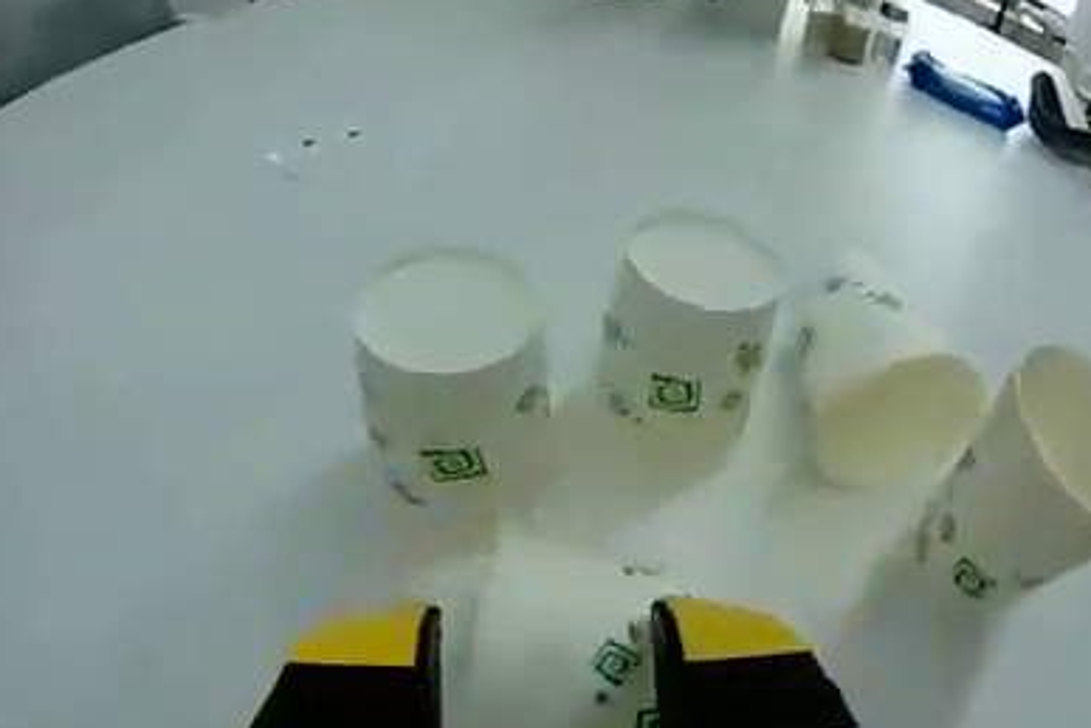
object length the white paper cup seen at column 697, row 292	7.4 cm
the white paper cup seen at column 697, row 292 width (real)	5.1 cm
